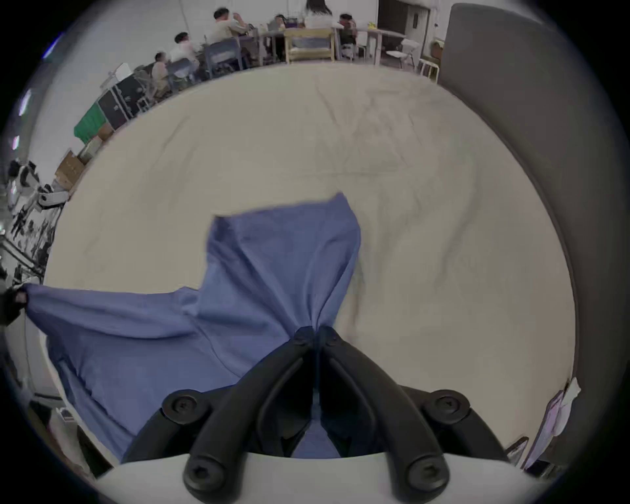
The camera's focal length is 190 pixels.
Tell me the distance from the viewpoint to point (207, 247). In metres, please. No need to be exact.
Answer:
Close to 0.19 m.
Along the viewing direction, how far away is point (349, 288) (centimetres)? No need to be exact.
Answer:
Point (349, 288) sits about 17 cm away.
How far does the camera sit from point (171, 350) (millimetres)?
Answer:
I'd say 163 mm.
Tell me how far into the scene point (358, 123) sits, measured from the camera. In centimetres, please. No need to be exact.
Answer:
The depth is 29 cm.
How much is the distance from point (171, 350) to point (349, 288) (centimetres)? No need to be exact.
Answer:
Around 22 cm.
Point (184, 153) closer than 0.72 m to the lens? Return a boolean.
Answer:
true
